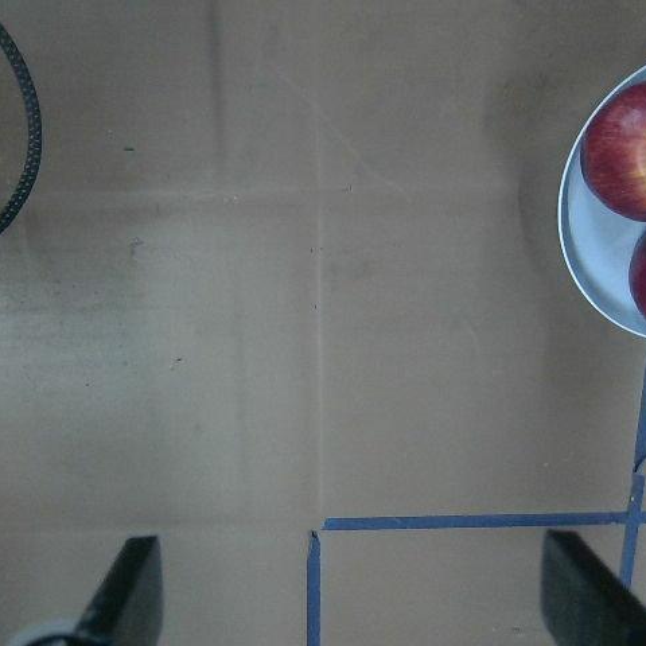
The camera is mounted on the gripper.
gripper move toward the plate at (599, 238): Right: 182 millimeters / up: 90 millimeters / forward: 256 millimeters.
